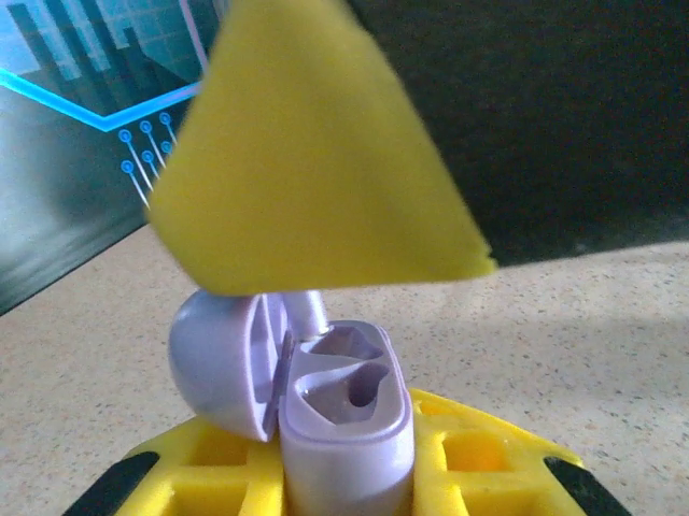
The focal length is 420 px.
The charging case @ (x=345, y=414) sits 6.7 centimeters from the camera.
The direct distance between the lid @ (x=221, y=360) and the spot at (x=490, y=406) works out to 25.3 centimeters.
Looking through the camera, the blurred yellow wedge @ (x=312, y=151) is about 3.8 centimeters away.
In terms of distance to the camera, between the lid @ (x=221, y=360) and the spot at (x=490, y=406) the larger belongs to the spot at (x=490, y=406).
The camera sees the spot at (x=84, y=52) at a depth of 53.5 centimeters.
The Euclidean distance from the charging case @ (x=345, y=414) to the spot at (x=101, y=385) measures 36.5 centimeters.
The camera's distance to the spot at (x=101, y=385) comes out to 35.5 centimeters.
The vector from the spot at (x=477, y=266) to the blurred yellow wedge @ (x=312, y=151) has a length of 1.8 centimeters.
